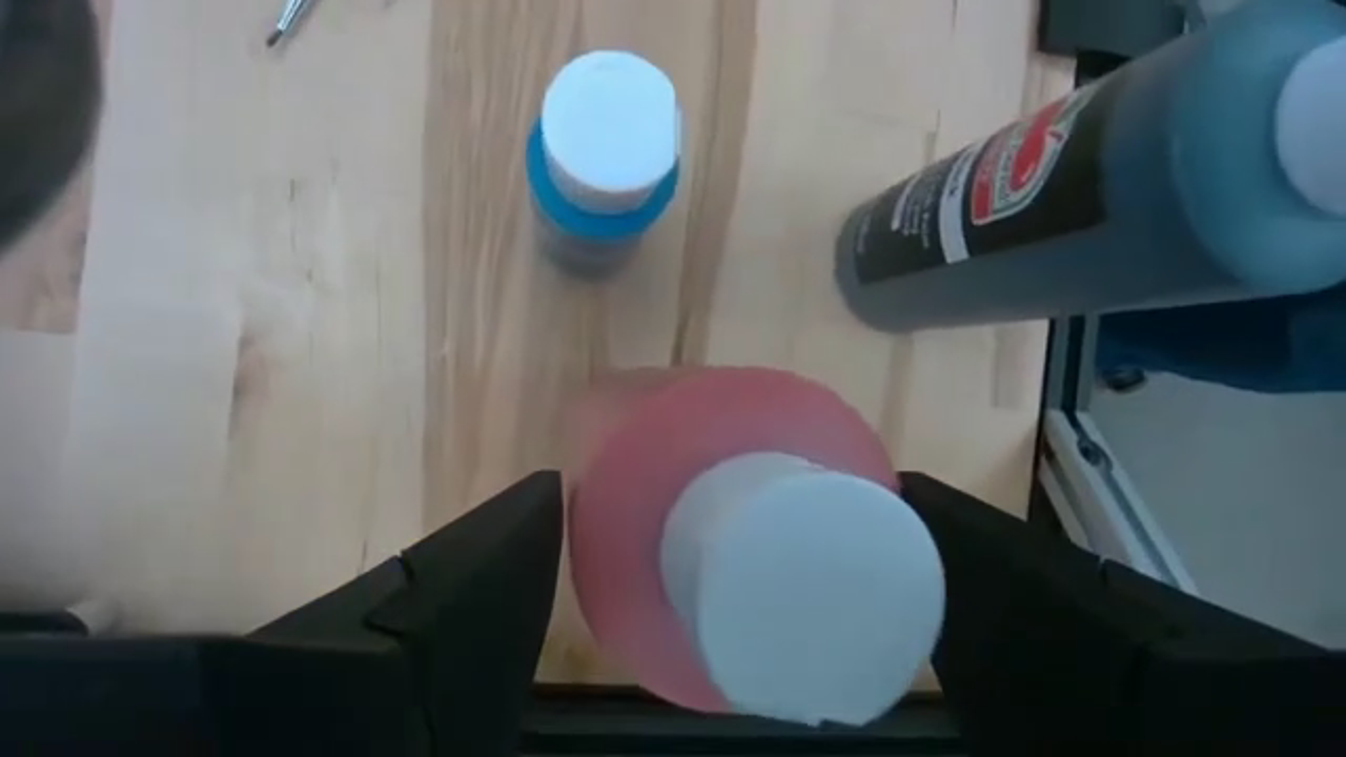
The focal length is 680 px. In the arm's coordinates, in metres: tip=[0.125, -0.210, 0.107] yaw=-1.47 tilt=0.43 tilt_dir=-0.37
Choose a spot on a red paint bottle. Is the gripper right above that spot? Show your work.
Red paint bottle: pixel (629, 505)
Spot straight below the gripper: (740, 504)
Gap right in the image: about -0.020 m
Gap up in the image: about 0.003 m
Image right, in the arm's axes = (cos(yaw), sin(yaw)) = (cos(-1.47), sin(-1.47)) = (0.101, -0.995)
Image up, in the arm's axes = (-sin(yaw), cos(yaw)) = (0.995, 0.101)
Move = gap right * image right + gap up * image up = -0.020 * (0.101, -0.995) + 0.003 * (0.995, 0.101) = (0.001, 0.020) m
Target = tip + move = (0.125, -0.210) + (0.001, 0.020) = (0.126, -0.190) m
Distance to move = sqrt(0.001^2 + 0.020^2) = 0.02002 m
Lined up (within 0.02 m)? 0.02002 >= 0.02, so no
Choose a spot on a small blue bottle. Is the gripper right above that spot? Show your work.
Small blue bottle: pixel (606, 156)
Spot straight below the gripper: (740, 504)
Gap right in the image: about -0.020 m
Gap up in the image: about 0.061 m
Image right, in the arm's axes = (cos(yaw), sin(yaw)) = (cos(-1.47), sin(-1.47)) = (0.101, -0.995)
Image up, in the arm's axes = (-sin(yaw), cos(yaw)) = (0.995, 0.101)
Move = gap right * image right + gap up * image up = -0.020 * (0.101, -0.995) + 0.061 * (0.995, 0.101) = (0.059, 0.026) m
Target = tip + move = (0.125, -0.210) + (0.059, 0.026) = (0.184, -0.184) m
Distance to move = sqrt(0.059^2 + 0.026^2) = 0.064 m
Lined up (within 0.02 m)? 0.064 >= 0.02, so no
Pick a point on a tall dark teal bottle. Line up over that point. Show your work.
Tall dark teal bottle: pixel (1073, 190)
Spot straight below the gripper: (740, 504)
Gap right in the image: about 0.068 m
Gap up in the image: about 0.056 m
Image right, in the arm's axes = (cos(yaw), sin(yaw)) = (cos(-1.47), sin(-1.47)) = (0.101, -0.995)
Image up, in the arm's axes = (-sin(yaw), cos(yaw)) = (0.995, 0.101)
Move = gap right * image right + gap up * image up = 0.068 * (0.101, -0.995) + 0.056 * (0.995, 0.101) = (0.063, -0.062) m
Target = tip + move = (0.125, -0.210) + (0.063, -0.062) = (0.188, -0.272) m
Distance to move = sqrt(0.063^2 + (-0.062)^2) = 0.088 m
Lined up before the move (within 0.02 m)? 0.088 >= 0.02, so no
